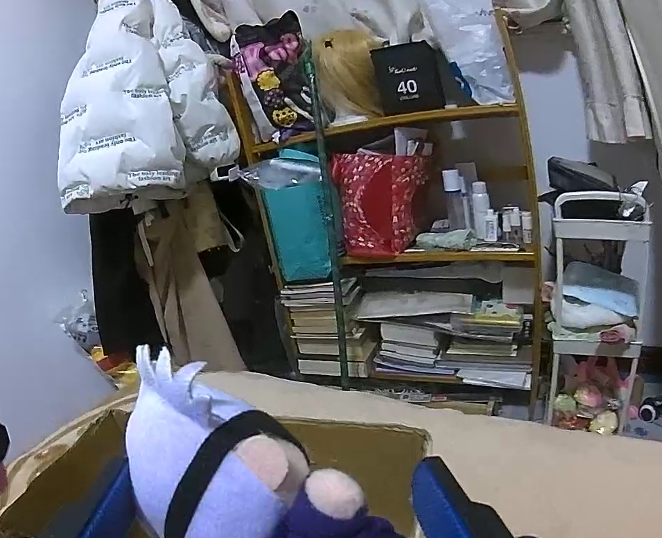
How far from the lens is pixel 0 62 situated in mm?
944

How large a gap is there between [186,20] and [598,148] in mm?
1154

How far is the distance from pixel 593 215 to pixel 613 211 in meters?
0.044

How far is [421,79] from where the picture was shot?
88.1cm

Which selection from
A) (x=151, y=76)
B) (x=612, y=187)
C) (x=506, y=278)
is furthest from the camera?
(x=506, y=278)

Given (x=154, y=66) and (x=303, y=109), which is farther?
(x=303, y=109)

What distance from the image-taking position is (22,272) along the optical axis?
1025 millimetres

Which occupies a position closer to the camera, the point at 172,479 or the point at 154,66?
the point at 172,479

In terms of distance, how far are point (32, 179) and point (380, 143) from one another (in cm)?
101.0

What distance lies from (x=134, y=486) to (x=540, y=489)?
324 millimetres

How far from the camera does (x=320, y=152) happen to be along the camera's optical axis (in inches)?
38.27

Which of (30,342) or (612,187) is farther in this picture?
(30,342)

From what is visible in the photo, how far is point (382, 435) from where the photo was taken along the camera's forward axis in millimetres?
231

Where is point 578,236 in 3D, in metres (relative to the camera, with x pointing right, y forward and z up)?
(0.443, 0.677, 0.076)

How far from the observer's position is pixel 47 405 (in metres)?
1.052

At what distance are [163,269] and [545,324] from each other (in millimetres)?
979

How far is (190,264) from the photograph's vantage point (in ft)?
3.731

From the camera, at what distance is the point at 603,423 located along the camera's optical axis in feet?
2.551

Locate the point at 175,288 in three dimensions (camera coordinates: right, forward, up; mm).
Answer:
(-434, 1150, -46)

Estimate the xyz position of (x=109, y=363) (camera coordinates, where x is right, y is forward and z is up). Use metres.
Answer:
(-0.650, 1.114, -0.262)

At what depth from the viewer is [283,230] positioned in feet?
3.452

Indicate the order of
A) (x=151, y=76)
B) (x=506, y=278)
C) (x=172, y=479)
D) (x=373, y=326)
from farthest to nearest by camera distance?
(x=373, y=326)
(x=506, y=278)
(x=151, y=76)
(x=172, y=479)

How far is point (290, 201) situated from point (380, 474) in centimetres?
83.2
